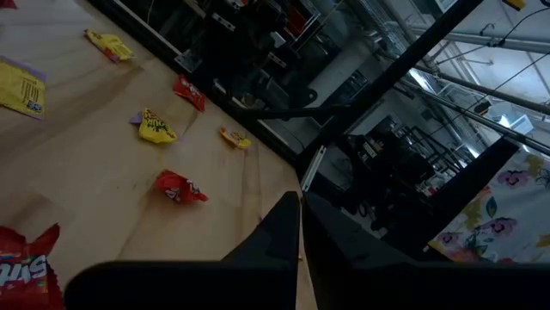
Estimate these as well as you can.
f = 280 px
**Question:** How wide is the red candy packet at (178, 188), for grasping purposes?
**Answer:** about 3.0 cm

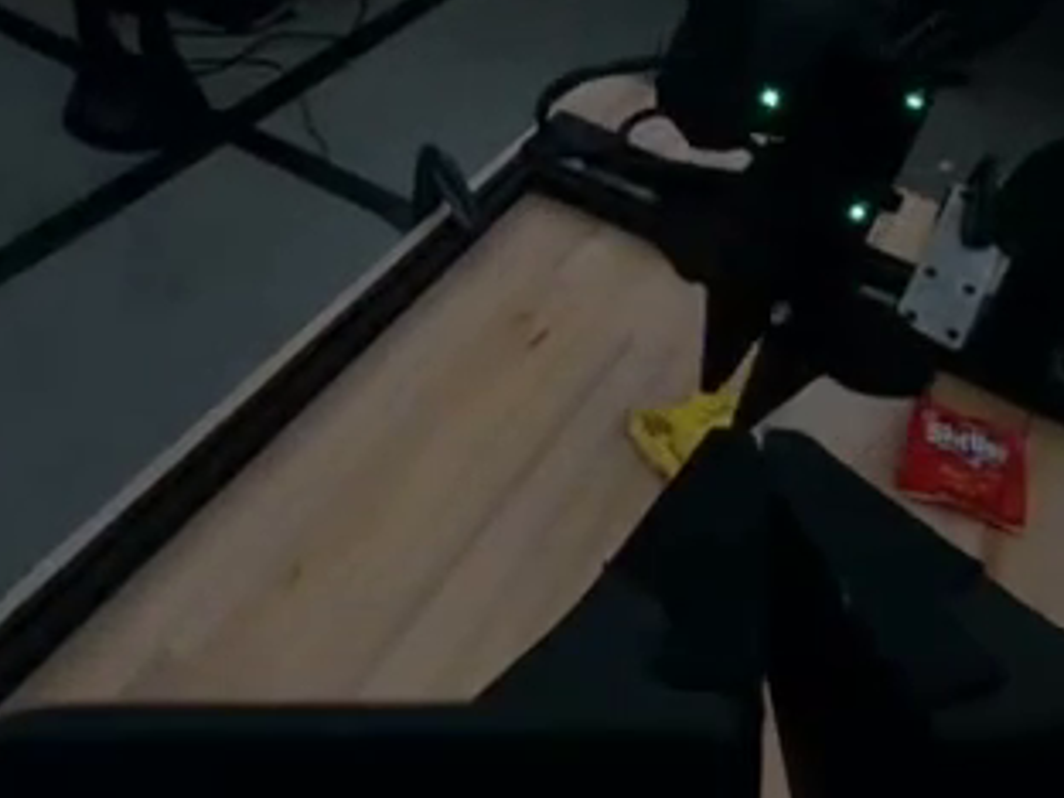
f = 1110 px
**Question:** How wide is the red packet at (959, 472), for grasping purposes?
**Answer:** about 7.9 cm

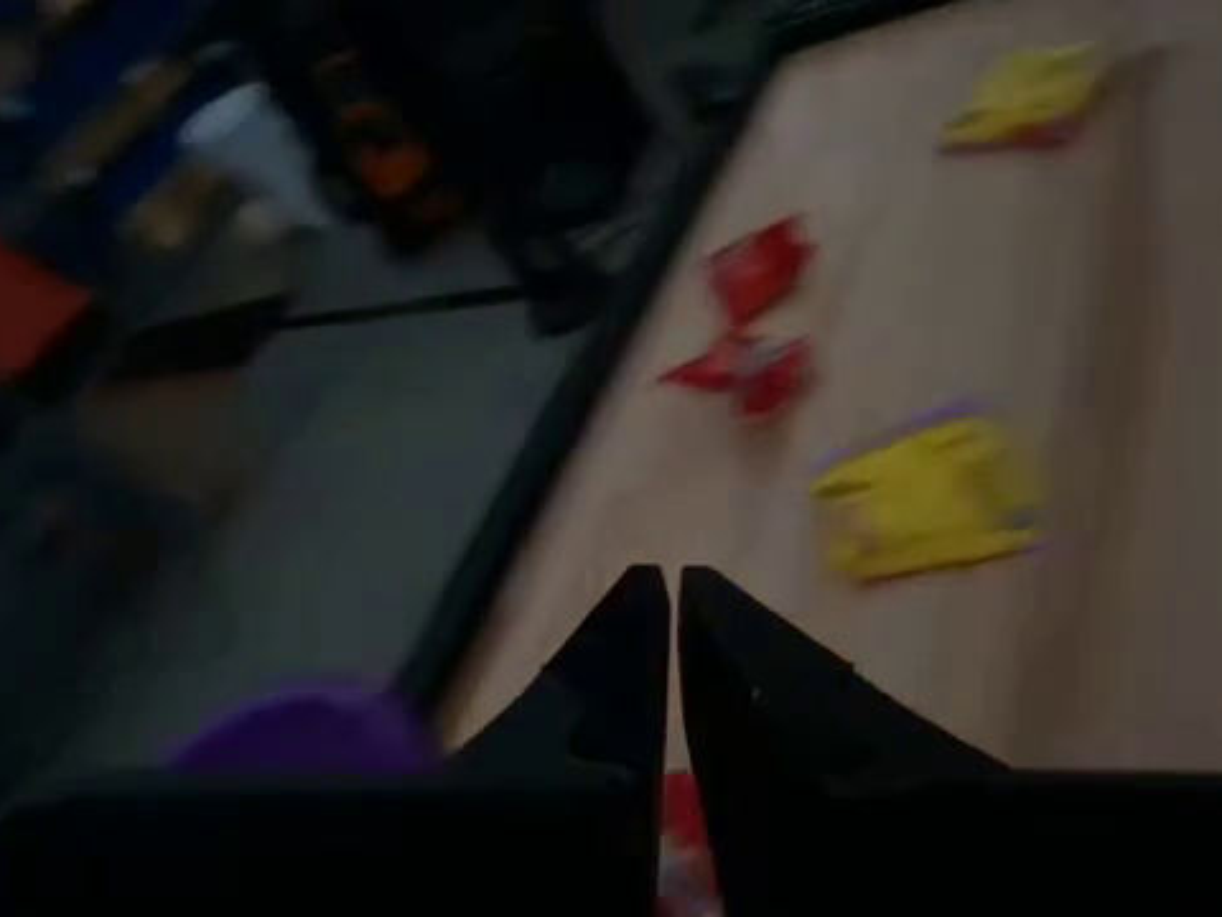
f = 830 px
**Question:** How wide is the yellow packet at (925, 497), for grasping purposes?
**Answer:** about 7.8 cm

